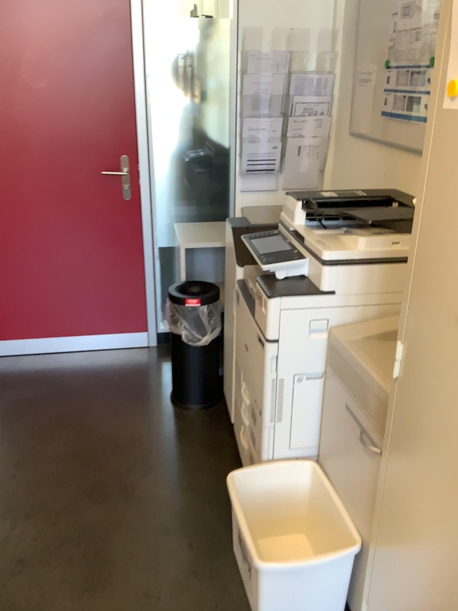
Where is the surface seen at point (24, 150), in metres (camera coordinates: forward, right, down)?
(2.86, -1.07, -0.81)

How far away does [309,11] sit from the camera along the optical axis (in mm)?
2819

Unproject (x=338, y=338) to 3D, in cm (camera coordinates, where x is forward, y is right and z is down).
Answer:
(165, 33, 10)

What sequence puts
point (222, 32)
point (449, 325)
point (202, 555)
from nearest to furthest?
point (449, 325) → point (202, 555) → point (222, 32)

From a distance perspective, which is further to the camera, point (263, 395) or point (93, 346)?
point (93, 346)

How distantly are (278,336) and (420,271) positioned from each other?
698mm

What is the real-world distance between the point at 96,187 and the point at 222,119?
783 mm

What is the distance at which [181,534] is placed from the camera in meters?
1.99

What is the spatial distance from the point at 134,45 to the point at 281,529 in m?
2.35

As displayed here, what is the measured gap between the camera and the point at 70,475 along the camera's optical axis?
228 centimetres

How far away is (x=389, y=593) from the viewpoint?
138 cm

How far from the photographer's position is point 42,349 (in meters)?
3.28

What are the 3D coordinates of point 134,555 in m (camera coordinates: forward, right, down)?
(1.90, -0.32, 0.86)

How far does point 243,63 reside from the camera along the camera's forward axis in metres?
2.84

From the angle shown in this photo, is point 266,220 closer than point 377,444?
No

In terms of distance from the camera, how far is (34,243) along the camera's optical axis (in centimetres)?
305

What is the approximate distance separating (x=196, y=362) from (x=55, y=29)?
176 cm

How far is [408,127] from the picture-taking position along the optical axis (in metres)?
2.13

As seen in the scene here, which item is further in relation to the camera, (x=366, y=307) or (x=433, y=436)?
(x=366, y=307)

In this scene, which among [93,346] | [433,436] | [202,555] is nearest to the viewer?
[433,436]

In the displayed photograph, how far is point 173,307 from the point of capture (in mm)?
2688

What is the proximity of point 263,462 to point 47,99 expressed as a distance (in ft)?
6.84

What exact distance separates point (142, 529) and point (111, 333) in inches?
60.7
